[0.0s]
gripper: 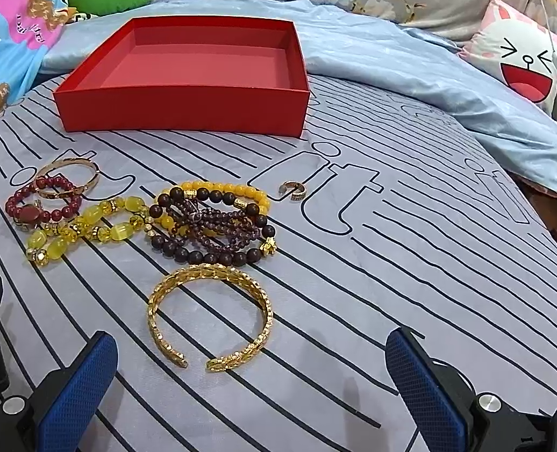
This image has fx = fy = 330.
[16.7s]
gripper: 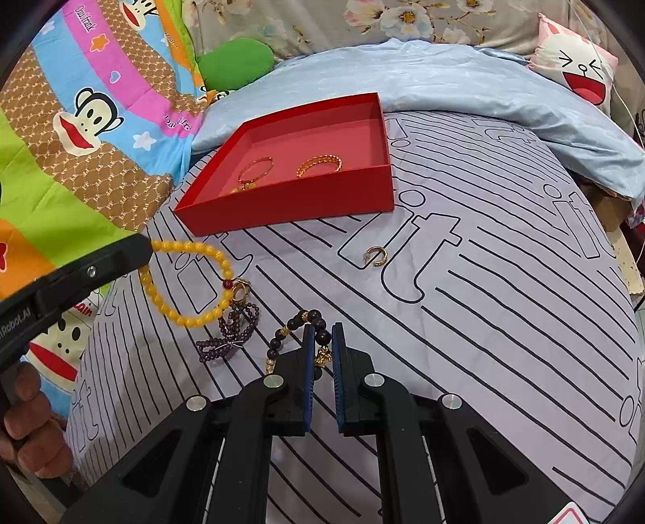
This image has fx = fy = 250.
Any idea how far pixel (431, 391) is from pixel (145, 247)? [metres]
0.19
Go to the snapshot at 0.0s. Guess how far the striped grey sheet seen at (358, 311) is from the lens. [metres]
0.17
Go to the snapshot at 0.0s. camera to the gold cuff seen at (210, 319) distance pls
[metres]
0.15
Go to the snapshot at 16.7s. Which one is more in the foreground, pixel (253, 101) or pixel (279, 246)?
pixel (279, 246)
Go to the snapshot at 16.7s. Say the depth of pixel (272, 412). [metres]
0.07
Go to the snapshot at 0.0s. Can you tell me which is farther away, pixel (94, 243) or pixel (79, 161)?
pixel (79, 161)
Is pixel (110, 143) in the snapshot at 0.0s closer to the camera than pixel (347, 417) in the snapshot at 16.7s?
No
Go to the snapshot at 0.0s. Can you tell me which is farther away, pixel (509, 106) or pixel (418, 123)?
pixel (509, 106)
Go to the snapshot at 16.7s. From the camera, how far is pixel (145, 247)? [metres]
0.11
